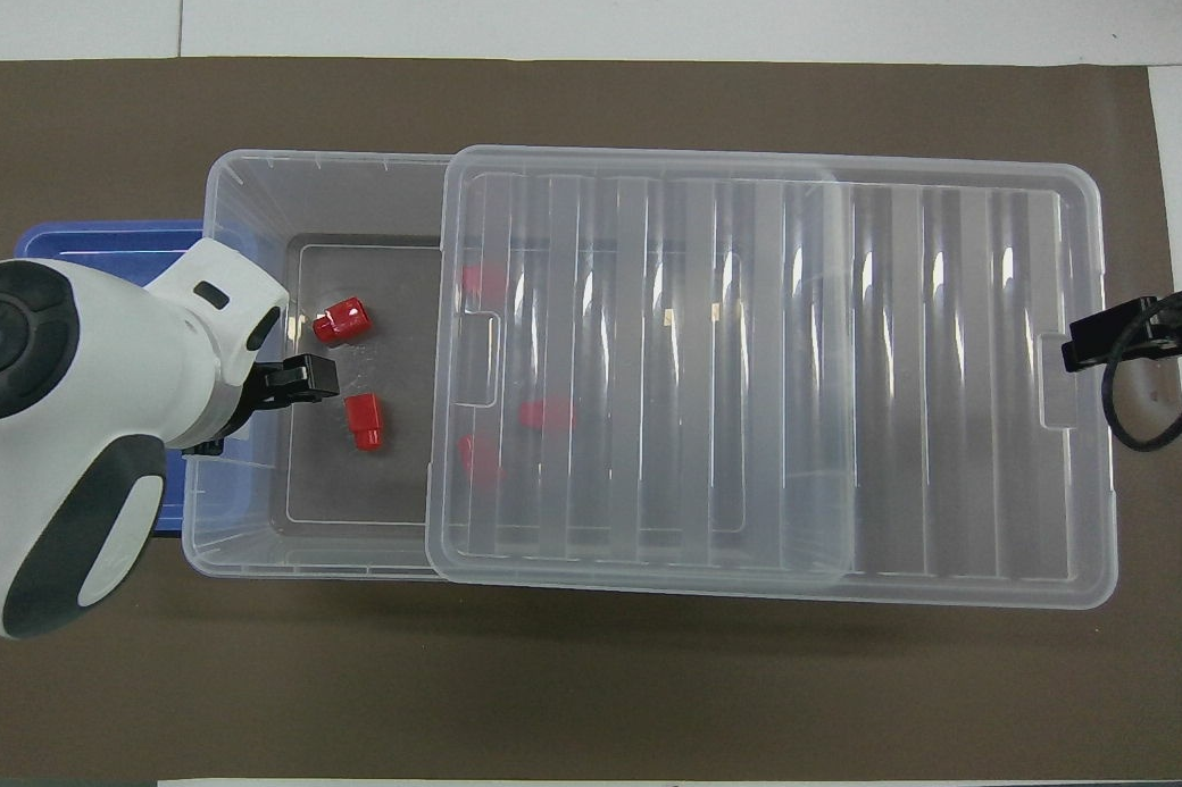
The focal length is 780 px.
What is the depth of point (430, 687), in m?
0.819
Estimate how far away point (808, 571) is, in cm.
66.0
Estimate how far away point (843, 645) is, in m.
0.821
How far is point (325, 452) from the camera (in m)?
0.848
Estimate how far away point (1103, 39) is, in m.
0.908
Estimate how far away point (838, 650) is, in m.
0.822
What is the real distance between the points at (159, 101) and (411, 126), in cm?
29.0
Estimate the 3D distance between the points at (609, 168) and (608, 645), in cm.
49.1
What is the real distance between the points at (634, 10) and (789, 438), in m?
0.547
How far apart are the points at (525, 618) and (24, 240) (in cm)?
68.5
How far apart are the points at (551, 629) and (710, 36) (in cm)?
69.8
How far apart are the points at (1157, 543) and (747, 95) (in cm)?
66.2
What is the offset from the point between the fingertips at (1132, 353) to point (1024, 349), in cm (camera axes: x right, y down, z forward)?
0.3, -0.9, 12.0
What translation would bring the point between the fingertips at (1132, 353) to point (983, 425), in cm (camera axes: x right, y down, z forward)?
-3.6, 5.7, 11.5
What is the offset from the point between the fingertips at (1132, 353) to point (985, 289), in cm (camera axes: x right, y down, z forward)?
-2.8, -6.2, 12.4
